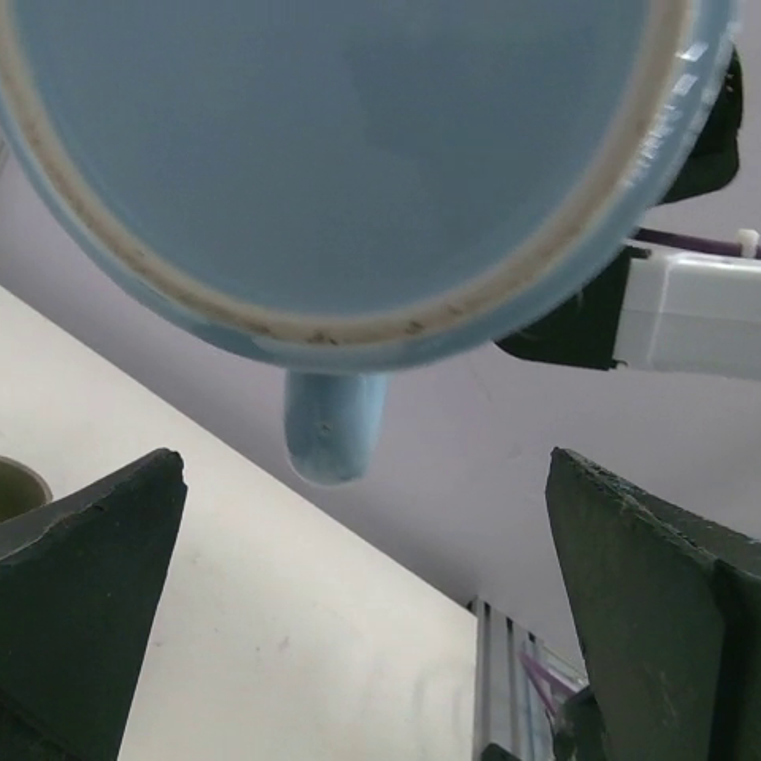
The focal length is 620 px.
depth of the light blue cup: 3.3 inches.
